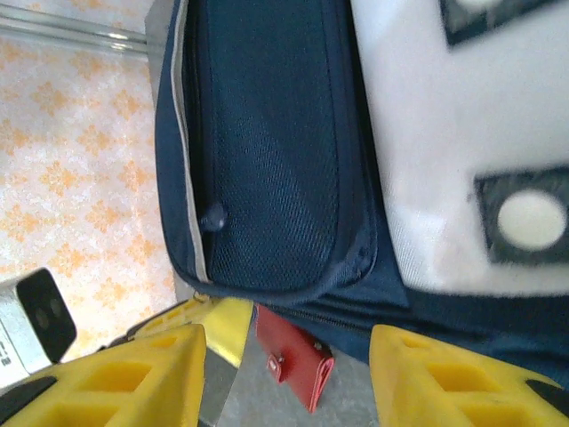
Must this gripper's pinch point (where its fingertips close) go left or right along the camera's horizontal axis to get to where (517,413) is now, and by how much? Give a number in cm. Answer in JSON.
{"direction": "right", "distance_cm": 3.8}

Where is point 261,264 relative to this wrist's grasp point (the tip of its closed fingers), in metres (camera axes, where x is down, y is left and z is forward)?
(-0.011, 0.012, 0.063)

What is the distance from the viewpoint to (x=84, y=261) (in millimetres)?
615

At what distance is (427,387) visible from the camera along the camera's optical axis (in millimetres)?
61

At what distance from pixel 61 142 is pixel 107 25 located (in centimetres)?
22.9

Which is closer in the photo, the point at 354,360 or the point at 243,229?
the point at 243,229

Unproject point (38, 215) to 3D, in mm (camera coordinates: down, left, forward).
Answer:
(9, 421, 580)

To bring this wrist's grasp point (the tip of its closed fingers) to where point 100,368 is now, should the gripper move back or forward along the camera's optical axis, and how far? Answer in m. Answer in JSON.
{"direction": "back", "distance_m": 0.024}

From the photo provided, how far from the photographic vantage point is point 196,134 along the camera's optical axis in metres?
0.192

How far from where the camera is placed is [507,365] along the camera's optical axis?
69 millimetres

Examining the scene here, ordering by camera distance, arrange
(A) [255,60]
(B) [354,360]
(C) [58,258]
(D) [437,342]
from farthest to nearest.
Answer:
(C) [58,258]
(B) [354,360]
(A) [255,60]
(D) [437,342]

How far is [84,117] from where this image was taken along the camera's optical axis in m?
0.632

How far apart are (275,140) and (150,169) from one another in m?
0.605

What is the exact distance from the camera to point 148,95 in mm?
702

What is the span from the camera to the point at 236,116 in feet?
0.567

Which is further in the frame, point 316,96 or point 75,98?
point 75,98

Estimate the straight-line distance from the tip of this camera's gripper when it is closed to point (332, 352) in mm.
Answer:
226

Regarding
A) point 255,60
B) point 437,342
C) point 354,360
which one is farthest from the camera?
point 354,360

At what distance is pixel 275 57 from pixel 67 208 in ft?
1.945

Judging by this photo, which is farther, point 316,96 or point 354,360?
point 354,360

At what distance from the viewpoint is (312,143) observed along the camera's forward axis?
143 mm

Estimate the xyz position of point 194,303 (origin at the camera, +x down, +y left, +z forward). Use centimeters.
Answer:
(5.5, 5.5, 20.5)

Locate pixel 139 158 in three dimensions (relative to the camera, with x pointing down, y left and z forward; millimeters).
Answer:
(-102, 294, 683)

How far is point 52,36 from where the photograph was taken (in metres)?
0.595

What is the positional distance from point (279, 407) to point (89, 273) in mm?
434

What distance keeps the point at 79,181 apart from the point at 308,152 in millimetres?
612

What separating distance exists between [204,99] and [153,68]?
50.4 centimetres
